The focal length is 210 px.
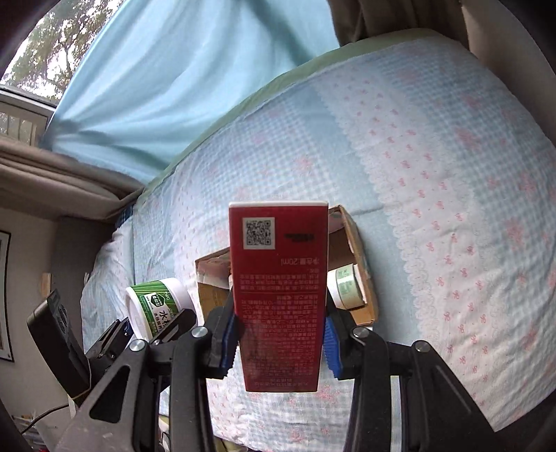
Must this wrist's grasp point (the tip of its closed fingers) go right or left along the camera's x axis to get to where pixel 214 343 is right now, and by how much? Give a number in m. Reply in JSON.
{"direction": "left", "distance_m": 0.026}

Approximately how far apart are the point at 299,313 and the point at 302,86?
1.877ft

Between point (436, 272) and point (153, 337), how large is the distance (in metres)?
0.386

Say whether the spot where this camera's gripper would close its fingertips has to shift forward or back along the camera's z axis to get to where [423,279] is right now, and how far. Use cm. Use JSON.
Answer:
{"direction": "forward", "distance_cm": 15.4}

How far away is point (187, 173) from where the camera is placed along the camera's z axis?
65.7cm

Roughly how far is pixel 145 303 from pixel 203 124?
933 millimetres

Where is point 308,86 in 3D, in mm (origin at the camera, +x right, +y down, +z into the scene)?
(79, -391, 451)

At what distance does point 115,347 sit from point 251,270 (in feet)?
0.652

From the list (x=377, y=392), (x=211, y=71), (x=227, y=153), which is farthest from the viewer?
(x=211, y=71)

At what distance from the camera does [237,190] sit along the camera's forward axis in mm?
520

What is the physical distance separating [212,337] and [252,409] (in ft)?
1.622

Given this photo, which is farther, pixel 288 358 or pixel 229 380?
pixel 229 380

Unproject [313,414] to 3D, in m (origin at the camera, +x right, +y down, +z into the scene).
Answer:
(0.073, 0.364, 0.318)

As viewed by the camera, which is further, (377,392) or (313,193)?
(313,193)

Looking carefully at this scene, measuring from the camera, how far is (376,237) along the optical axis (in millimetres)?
336

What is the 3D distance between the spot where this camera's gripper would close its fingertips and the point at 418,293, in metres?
0.279

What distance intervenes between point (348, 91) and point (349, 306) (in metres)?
0.458

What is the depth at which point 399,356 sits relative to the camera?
0.204ft

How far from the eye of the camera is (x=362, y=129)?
0.369 metres

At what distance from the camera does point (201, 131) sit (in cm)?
88.9

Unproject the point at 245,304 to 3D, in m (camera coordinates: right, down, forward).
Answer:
(-0.014, 0.029, 0.089)

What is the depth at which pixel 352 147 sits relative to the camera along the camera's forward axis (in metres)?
0.376

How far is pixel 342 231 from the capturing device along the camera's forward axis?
1.197ft

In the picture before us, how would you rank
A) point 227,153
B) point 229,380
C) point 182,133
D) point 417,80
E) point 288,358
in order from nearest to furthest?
point 288,358
point 417,80
point 229,380
point 227,153
point 182,133

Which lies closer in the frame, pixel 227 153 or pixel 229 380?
pixel 229 380

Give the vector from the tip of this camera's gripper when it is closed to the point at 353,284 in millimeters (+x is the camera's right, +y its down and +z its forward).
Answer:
(105, 30, 153)

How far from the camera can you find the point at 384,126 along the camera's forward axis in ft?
1.130
